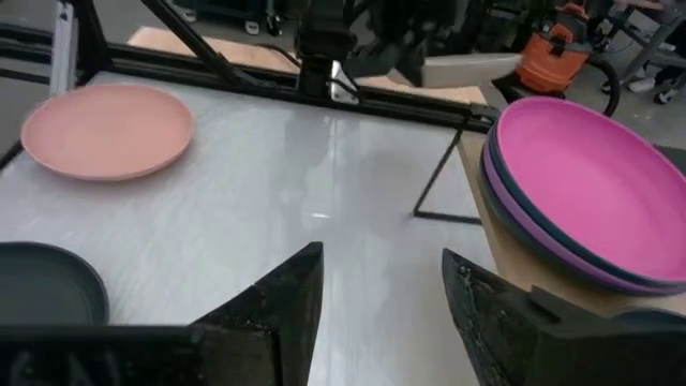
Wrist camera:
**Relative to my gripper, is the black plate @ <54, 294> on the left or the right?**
left

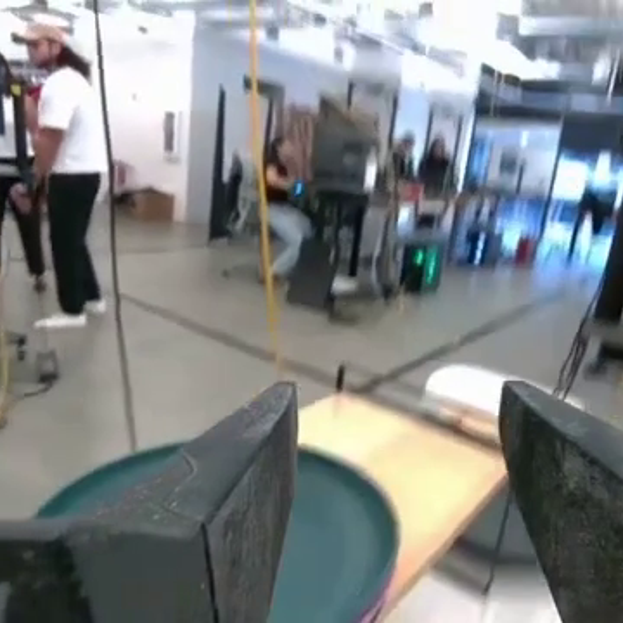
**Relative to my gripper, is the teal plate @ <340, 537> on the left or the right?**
left

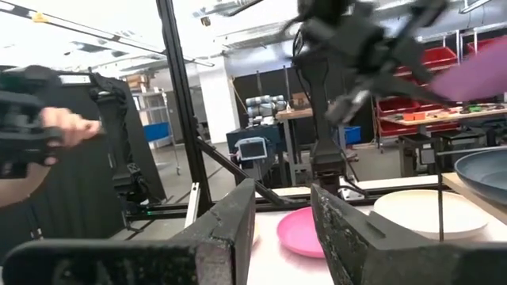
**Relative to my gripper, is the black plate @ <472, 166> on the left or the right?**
right

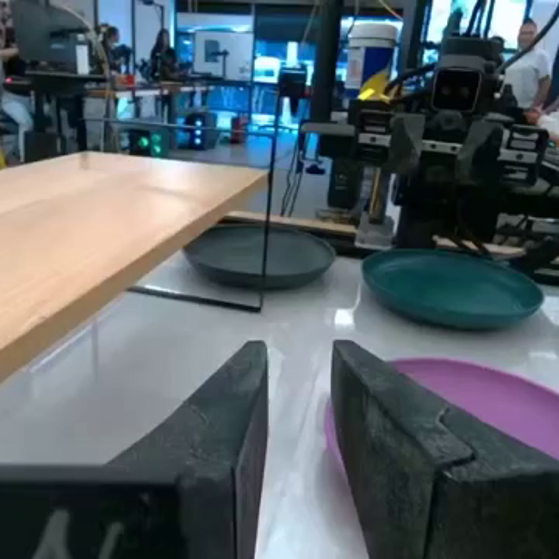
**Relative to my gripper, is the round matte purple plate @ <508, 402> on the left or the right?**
right

